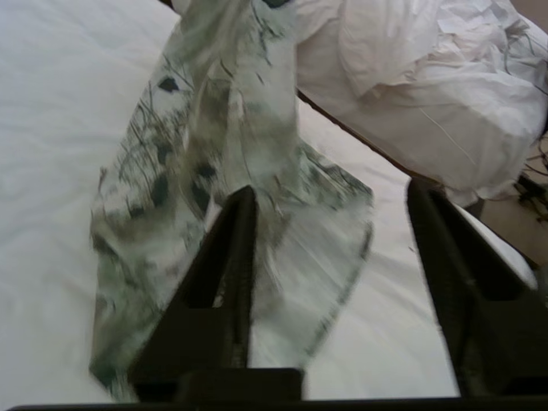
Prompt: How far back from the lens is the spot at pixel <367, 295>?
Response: 0.419 m

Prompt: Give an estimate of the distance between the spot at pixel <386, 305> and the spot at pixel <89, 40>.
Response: 0.582 m

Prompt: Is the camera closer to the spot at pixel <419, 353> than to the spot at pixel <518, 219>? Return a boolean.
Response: true

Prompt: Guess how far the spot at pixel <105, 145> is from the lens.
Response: 0.454 m

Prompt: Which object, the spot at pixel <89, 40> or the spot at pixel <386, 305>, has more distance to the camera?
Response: the spot at pixel <89, 40>

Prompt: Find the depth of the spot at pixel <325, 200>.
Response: 0.474 m

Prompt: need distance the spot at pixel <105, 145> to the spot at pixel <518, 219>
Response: 1.724 m

